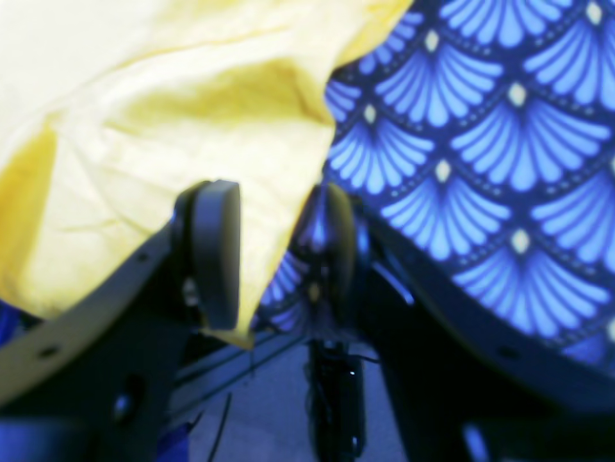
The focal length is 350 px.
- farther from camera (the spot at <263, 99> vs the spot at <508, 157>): spot at <263, 99>
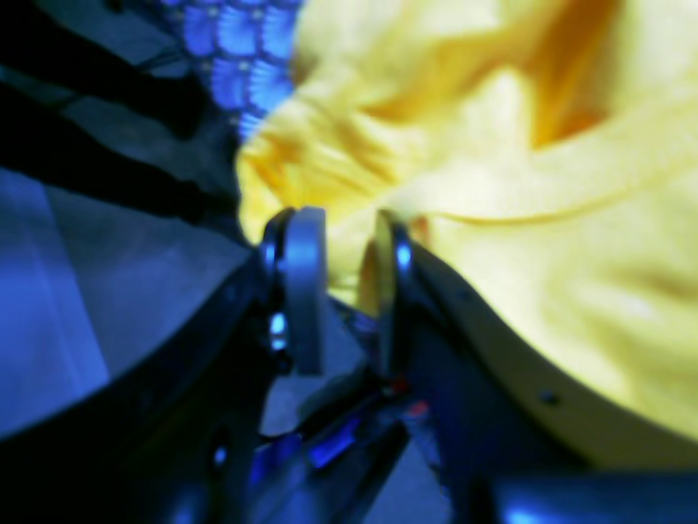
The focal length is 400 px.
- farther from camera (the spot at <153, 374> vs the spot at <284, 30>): spot at <284, 30>
